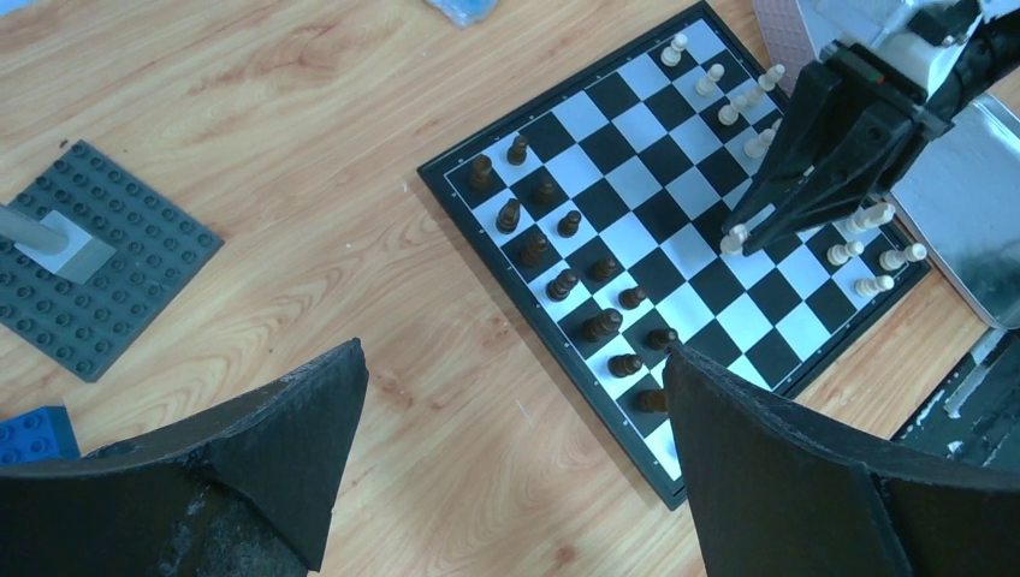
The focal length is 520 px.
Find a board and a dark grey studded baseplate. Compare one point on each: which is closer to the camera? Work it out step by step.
Board: pixel (650, 167), depth ≈ 42.9 cm
Dark grey studded baseplate: pixel (83, 321), depth ≈ 35.2 cm
Compare the depths: 35.2 < 42.9
Closer to the camera: dark grey studded baseplate
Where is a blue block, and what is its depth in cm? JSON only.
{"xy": [36, 435], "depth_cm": 32.4}
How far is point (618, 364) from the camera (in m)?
0.373
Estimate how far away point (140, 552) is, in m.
0.061
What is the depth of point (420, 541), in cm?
36.1
